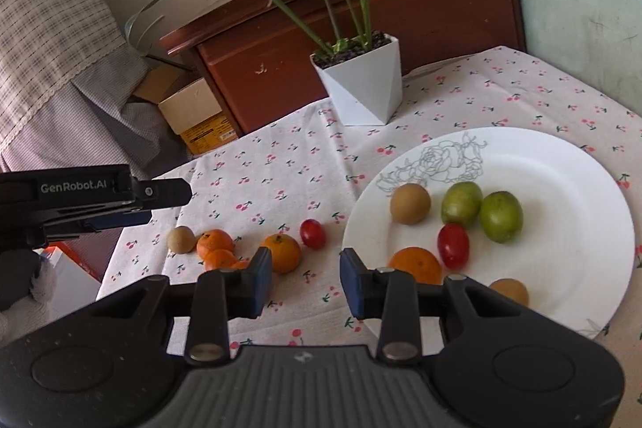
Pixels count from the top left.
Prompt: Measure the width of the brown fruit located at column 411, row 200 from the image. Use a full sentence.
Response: In reality, the brown fruit located at column 411, row 200 is 2.8 cm wide.

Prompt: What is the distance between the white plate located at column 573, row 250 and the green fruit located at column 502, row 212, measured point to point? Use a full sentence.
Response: Measured point to point, the white plate located at column 573, row 250 and the green fruit located at column 502, row 212 are 5.7 cm apart.

